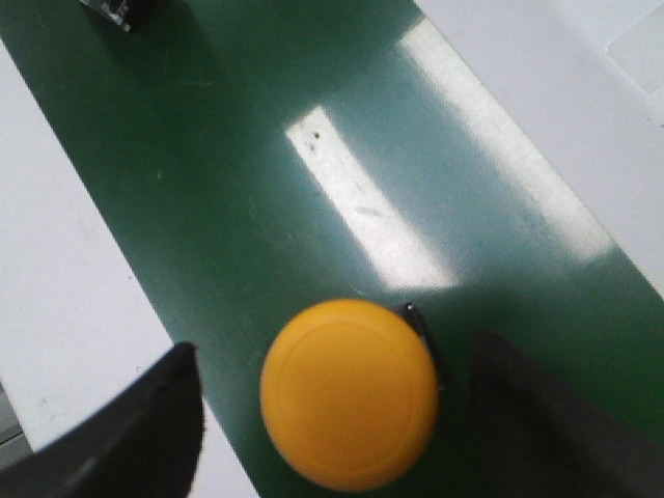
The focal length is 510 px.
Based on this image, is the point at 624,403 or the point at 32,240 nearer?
the point at 624,403

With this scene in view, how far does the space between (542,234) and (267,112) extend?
0.11 m

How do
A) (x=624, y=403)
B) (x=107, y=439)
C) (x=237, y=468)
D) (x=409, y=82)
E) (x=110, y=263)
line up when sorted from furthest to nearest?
(x=110, y=263)
(x=237, y=468)
(x=409, y=82)
(x=624, y=403)
(x=107, y=439)

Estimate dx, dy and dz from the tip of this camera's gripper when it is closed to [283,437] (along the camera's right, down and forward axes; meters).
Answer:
(-0.013, 0.014, 0.001)

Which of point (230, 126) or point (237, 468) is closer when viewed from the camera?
point (230, 126)

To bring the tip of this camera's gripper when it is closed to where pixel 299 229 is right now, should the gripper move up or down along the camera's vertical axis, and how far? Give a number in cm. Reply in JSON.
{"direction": "up", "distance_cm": 3.5}

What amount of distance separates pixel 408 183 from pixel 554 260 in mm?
56

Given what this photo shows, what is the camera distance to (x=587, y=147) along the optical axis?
0.798ft

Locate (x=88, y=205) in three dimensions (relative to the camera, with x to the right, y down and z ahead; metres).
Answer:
(-0.134, -0.017, 0.287)

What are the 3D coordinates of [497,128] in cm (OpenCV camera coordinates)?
(6.0, -3.9, 18.2)

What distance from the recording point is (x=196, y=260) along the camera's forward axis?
0.644 ft

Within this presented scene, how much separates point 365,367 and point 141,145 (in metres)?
0.14

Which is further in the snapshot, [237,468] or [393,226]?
[237,468]

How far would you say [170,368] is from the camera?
0.10 metres

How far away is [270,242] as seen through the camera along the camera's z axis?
0.629 ft

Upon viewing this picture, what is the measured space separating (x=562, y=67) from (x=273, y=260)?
0.568ft

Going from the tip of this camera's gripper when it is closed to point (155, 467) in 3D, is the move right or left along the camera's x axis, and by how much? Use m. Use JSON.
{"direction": "left", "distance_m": 0.031}

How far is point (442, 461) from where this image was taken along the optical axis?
0.559 ft

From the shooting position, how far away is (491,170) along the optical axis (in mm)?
180

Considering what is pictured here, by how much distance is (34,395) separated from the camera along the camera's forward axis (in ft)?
0.91

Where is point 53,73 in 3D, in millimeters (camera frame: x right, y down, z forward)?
(-118, -70, 221)

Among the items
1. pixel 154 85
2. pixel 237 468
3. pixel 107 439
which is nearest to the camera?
pixel 107 439

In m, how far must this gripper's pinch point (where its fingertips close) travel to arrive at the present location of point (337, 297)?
0.07

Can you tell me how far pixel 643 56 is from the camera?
0.24 metres

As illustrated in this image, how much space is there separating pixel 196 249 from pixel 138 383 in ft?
0.35

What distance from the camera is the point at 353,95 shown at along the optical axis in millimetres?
194

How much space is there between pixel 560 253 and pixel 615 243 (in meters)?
0.02
